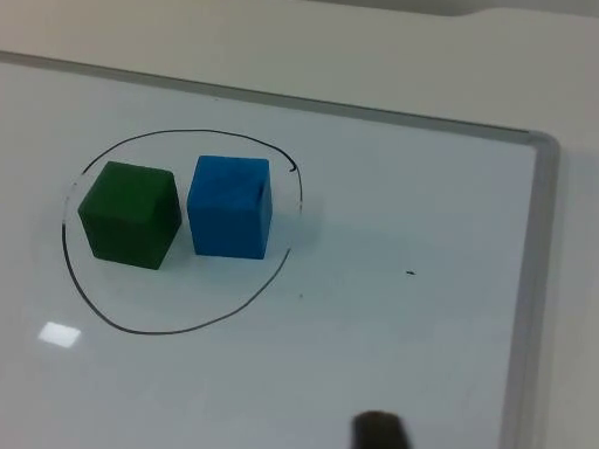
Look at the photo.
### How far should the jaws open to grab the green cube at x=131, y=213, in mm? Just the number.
72

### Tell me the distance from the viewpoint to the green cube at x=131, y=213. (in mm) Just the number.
458

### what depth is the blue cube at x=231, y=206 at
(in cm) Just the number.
45.3

